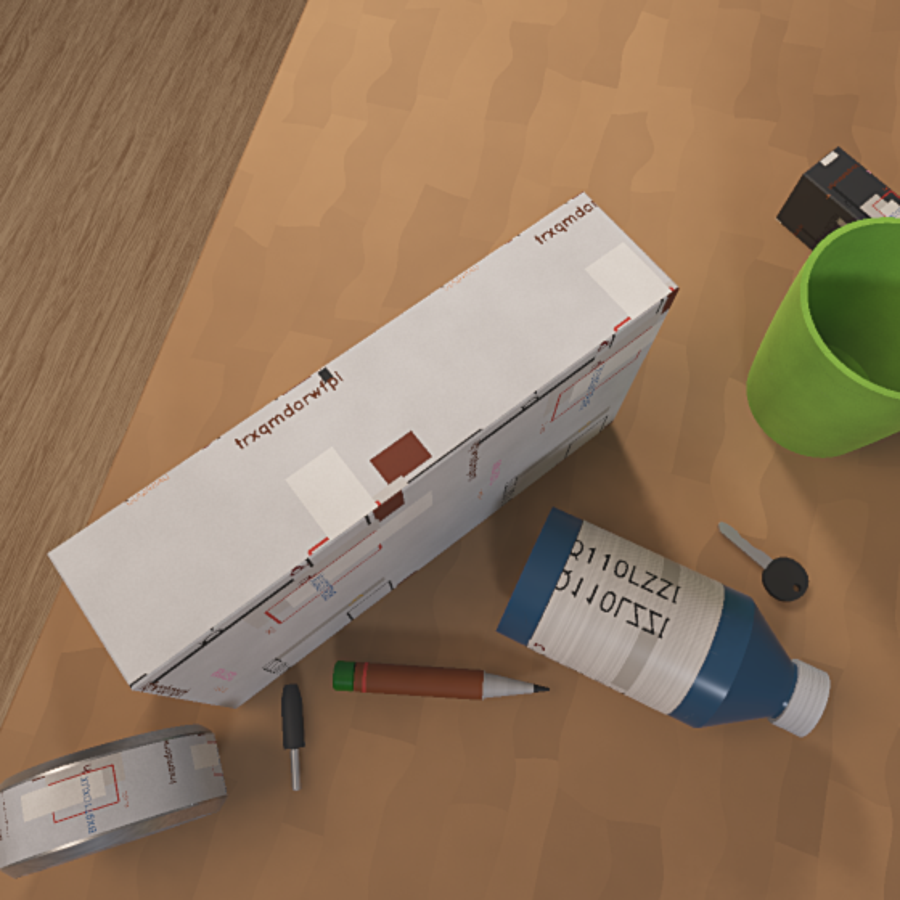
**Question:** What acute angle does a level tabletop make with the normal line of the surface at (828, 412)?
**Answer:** 5 degrees.

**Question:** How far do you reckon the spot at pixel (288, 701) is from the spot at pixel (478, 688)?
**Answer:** 9 cm.

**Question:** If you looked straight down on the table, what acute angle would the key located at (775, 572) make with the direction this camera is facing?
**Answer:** 55 degrees.

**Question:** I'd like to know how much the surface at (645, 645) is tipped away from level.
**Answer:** 26 degrees.

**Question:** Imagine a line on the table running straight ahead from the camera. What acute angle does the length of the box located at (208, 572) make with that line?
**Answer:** 52 degrees.

